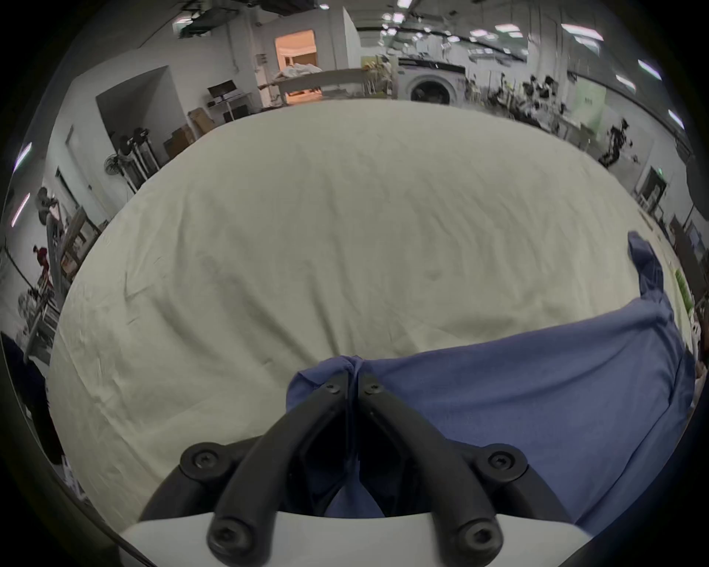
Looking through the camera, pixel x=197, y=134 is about 120 inches away.
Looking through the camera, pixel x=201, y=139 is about 21 inches away.
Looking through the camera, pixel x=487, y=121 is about 16 inches away.
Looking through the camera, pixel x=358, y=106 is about 19 inches away.
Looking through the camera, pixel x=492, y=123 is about 16 inches away.
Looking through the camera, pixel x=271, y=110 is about 23 inches away.
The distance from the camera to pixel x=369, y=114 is 16 inches.
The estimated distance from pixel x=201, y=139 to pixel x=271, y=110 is 12 inches.
